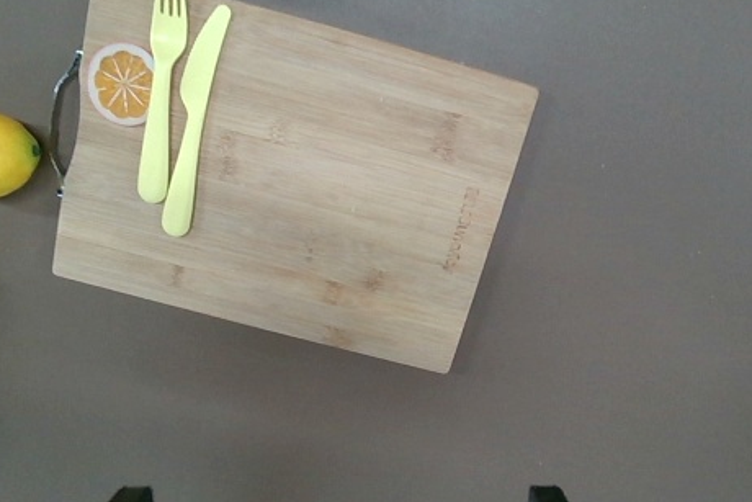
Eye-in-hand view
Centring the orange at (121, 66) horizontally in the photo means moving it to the right.
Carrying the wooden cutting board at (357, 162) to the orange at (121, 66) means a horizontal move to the left in the frame.
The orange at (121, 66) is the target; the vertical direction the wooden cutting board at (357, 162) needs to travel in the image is up.
